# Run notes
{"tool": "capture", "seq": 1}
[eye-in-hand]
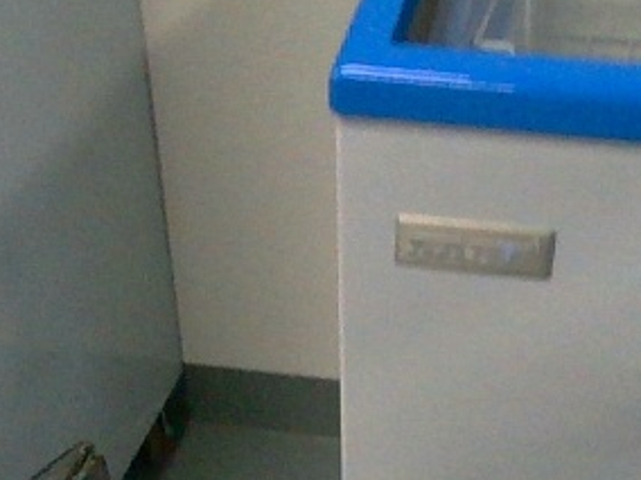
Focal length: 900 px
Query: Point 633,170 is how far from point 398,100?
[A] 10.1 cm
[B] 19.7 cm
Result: [A] 10.1 cm
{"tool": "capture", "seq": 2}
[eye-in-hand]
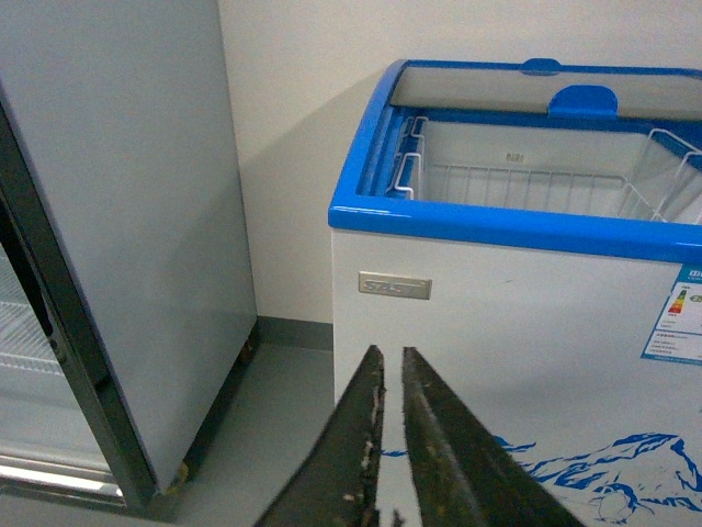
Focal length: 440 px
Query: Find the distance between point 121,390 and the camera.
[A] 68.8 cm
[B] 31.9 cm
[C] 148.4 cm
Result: [A] 68.8 cm
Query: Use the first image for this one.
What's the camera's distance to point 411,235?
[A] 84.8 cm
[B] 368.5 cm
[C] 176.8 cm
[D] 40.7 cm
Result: [D] 40.7 cm
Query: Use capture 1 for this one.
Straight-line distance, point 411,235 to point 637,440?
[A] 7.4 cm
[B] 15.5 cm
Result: [B] 15.5 cm
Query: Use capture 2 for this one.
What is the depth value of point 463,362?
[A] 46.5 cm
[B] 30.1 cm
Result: [A] 46.5 cm
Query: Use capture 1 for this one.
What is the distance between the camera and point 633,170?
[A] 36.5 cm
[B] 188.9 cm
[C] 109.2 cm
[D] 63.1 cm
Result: [A] 36.5 cm
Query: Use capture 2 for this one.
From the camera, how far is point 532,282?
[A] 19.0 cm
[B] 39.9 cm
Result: [B] 39.9 cm
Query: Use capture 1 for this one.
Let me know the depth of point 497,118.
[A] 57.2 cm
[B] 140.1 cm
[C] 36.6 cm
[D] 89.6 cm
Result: [C] 36.6 cm
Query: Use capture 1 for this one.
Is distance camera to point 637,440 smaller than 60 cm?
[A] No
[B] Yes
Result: [B] Yes
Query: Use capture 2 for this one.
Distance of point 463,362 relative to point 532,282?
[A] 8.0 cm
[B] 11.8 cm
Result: [B] 11.8 cm
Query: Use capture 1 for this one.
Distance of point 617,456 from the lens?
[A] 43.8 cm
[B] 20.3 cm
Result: [A] 43.8 cm
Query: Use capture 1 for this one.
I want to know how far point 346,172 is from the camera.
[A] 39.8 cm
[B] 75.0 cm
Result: [A] 39.8 cm
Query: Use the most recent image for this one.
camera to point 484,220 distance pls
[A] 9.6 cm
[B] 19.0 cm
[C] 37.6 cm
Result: [C] 37.6 cm
